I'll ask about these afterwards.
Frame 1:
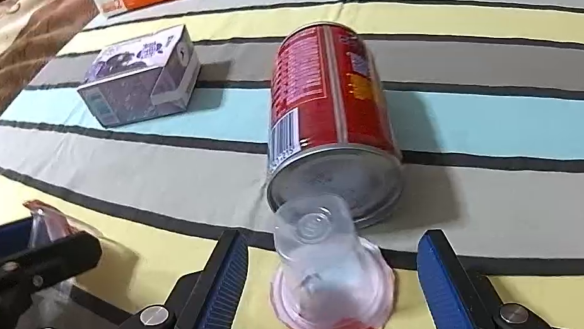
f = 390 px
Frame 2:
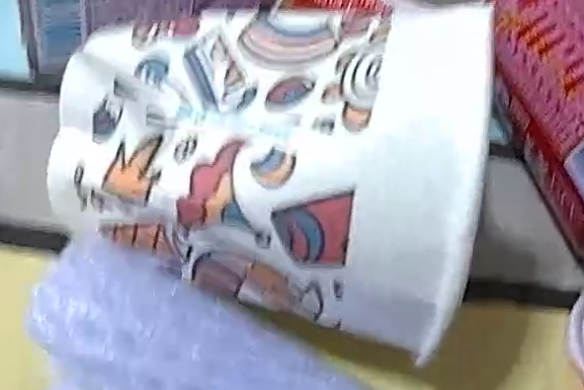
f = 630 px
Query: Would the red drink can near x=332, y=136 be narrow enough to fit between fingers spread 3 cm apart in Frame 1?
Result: No.
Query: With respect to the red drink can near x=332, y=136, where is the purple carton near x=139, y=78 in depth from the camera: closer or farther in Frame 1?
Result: Farther.
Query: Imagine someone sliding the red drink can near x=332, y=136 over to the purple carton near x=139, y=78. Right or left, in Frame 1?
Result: Left.
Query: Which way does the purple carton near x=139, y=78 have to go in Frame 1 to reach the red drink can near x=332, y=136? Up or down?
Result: Down.
